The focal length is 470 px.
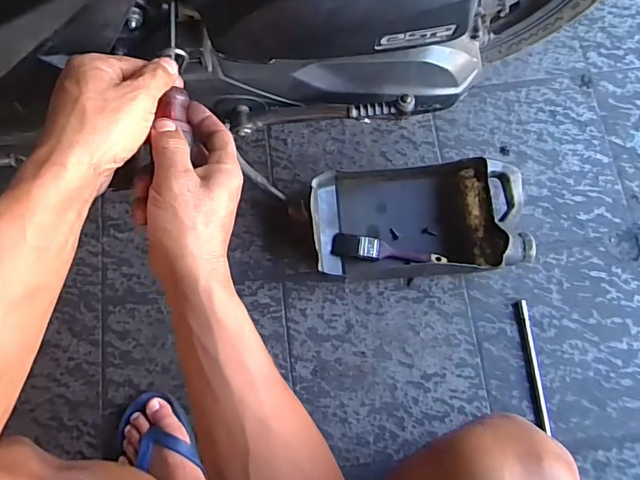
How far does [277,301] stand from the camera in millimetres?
763

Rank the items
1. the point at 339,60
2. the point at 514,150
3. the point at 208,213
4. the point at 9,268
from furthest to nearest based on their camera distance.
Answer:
the point at 514,150
the point at 339,60
the point at 208,213
the point at 9,268

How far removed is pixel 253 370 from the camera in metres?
0.347

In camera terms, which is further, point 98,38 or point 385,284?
point 385,284

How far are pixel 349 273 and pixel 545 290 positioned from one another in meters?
0.317

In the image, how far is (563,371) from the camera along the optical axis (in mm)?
735

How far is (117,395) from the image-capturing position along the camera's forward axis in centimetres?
73.9

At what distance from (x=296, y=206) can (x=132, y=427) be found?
16.03 inches

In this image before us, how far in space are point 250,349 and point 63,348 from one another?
544 mm

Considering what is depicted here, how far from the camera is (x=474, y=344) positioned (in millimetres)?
747

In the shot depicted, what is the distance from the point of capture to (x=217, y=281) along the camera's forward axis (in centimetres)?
34.1

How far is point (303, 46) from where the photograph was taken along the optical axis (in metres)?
0.401

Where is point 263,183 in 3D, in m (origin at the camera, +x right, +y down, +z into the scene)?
(-0.091, -0.092, 0.747)

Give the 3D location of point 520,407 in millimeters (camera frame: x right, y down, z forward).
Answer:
(304, 252, 728)

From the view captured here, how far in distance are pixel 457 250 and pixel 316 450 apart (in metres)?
0.486

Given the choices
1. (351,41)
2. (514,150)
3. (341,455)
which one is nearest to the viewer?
(351,41)

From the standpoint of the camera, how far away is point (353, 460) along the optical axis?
0.718 m

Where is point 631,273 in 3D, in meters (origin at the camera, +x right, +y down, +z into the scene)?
(0.506, 0.054, 0.767)

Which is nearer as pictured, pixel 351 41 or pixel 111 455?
pixel 351 41

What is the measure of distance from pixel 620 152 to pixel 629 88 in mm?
134

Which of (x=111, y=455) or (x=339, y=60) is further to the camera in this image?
(x=111, y=455)

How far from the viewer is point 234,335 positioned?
34.1 centimetres

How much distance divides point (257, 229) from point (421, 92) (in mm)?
376
